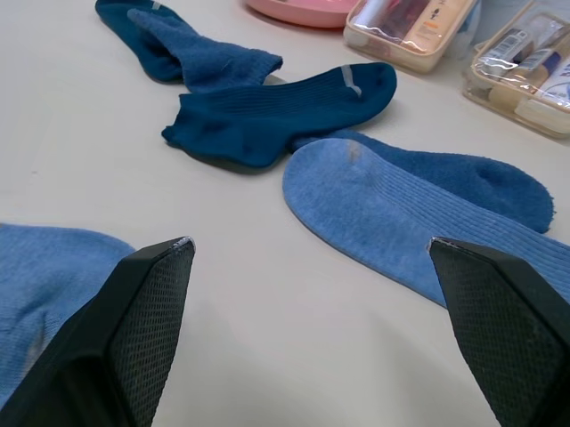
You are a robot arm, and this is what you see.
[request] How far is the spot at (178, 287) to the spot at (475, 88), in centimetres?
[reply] 37.3
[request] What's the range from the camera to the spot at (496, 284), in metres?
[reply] 0.072
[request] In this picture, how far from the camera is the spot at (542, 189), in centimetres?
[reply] 22.2
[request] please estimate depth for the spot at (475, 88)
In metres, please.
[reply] 0.351
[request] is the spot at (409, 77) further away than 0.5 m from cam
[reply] no
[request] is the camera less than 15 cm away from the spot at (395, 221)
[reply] no
